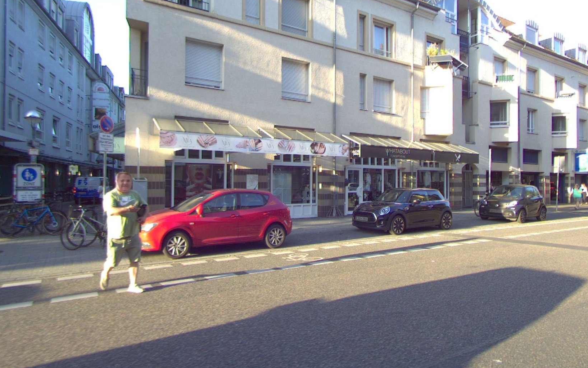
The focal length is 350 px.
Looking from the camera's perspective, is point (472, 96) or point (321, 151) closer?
point (321, 151)

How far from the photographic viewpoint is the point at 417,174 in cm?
2284

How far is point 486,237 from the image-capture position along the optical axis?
33.5ft

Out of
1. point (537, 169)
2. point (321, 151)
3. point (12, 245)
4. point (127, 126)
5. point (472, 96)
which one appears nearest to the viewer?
point (12, 245)

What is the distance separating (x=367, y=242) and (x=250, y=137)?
5468 mm

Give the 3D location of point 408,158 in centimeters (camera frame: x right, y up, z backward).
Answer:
(594, 127, -1870)

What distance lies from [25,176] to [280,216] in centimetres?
768

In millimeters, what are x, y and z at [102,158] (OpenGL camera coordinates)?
(-22454, 2875, -40459)

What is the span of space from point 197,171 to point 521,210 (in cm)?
1362

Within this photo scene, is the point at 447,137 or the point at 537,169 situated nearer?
the point at 447,137

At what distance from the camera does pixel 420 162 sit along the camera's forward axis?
19.6m

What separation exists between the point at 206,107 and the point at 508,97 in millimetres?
19324

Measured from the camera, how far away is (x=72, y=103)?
104ft

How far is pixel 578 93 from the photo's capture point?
3030cm

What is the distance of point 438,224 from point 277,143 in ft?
20.9

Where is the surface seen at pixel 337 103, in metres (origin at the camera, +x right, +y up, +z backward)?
(1.96, 3.52, -16.15)

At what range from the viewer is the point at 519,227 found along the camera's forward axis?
12298 mm

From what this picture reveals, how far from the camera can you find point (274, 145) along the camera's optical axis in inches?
507

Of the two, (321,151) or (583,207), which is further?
(583,207)

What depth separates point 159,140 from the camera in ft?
35.0

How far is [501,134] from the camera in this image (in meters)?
22.6

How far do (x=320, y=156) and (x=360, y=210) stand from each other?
14.5 ft

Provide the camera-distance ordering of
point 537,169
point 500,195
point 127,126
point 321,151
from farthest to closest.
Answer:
point 537,169 > point 500,195 > point 321,151 > point 127,126
